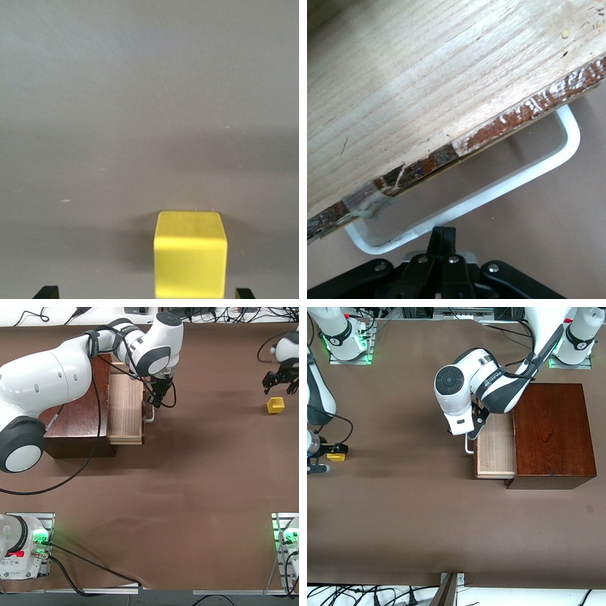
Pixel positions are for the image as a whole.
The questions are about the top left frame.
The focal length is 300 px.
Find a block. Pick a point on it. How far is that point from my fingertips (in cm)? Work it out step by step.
Where the fingertips would meet: at (149, 295), depth ≈ 16.4 cm
Block: at (189, 256), depth ≈ 19.7 cm
Forward = object depth - fingertip depth = 19.7 - 16.4 = 3.3 cm
Right of the fingertips ≈ 2.4 cm
Down from the fingertips ≈ -1.4 cm
Distance = √(forward² + right² + down²) = √(3.3² + 2.4² + (-1.4)²) = 4.3 cm
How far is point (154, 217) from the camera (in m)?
0.244
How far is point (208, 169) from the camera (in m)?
0.230
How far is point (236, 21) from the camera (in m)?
0.198
